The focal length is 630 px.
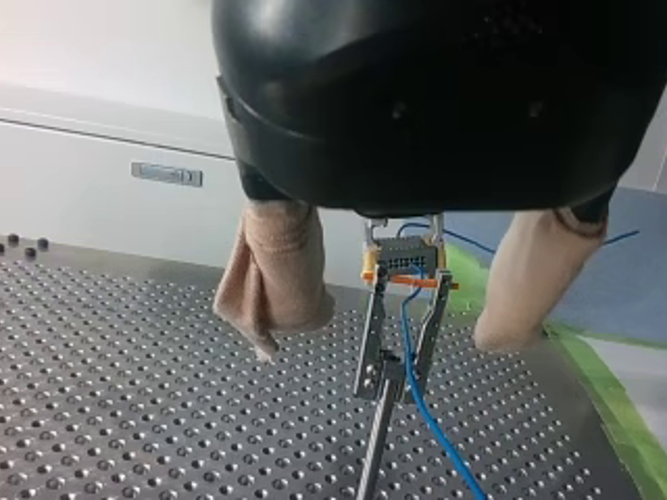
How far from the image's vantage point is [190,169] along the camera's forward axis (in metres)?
1.100

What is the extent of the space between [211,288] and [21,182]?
0.631 metres

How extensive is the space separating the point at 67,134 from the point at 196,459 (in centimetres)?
83.9

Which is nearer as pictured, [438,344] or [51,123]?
[438,344]

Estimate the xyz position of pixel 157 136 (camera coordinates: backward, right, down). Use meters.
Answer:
(-1.096, -0.295, -0.191)

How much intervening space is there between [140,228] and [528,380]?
76.5 cm

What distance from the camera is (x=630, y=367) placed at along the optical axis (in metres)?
0.622

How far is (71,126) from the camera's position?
1088mm

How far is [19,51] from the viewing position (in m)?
1.249

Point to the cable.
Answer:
[426, 413]

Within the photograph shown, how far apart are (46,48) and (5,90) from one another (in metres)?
0.113

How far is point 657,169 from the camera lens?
4.424 ft

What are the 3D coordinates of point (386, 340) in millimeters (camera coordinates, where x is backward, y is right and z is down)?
(-590, 50, 85)

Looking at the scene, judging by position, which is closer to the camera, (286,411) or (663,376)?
(286,411)

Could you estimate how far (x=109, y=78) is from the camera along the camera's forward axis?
126.6 cm

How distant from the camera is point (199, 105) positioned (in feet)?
4.218

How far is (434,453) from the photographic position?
430 millimetres

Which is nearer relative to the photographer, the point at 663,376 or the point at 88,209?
the point at 663,376
